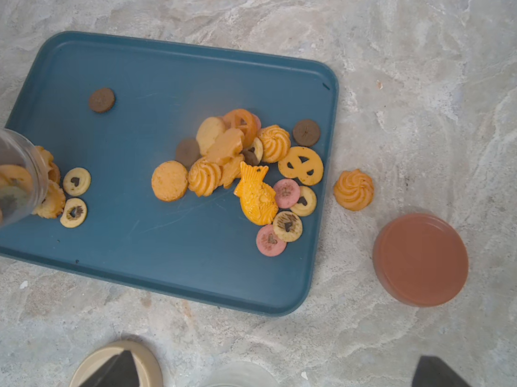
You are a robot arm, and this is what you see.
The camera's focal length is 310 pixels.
### What's the horizontal direction, as seen in this image, that the reddish-brown lid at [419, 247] should be moved to line up with the gripper?
left

### What lateral direction should the gripper take to approach the brown cookie at [103, 96]?
left

### Going by the photo, to move the reddish-brown lid to where the yellow fish-shaped cookie at [255, 193] is, would you go right or left?
left

### How should the blue tray at [180, 249] be displaced, using the camera's left/right, up/down and forward/back directions, so that it sits where the reddish-brown lid at [419, 247] is?
9.3 in to the right; 0.3 in up; 1.2 in back

### In this photo, which way must the blue tray at [180, 249] travel vertically to reach the brown cookie at [103, 96]: up or down?
up

### In the image, to move the brown cookie at [103, 96] to the yellow fish-shaped cookie at [255, 193], is the direction down or up?
down

